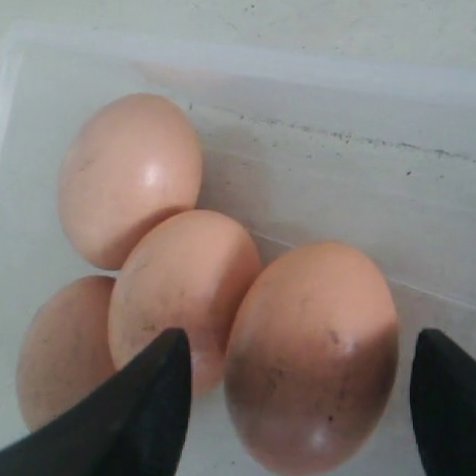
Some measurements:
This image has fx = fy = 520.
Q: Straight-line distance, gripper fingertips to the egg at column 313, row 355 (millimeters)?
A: 9
